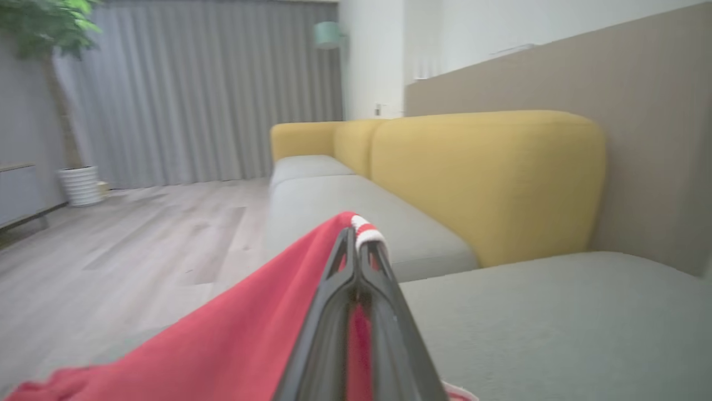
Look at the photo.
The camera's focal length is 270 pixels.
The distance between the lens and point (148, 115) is 3.20 m.
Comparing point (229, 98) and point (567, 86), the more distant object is point (229, 98).
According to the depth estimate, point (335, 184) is 1.39 m from the camera.
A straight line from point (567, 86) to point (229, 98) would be 3.57 m long.
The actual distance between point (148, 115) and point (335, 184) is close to 3.18 m.
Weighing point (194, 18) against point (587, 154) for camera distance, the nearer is point (587, 154).
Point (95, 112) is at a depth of 3.05 m.
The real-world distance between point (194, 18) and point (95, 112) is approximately 1.60 m.
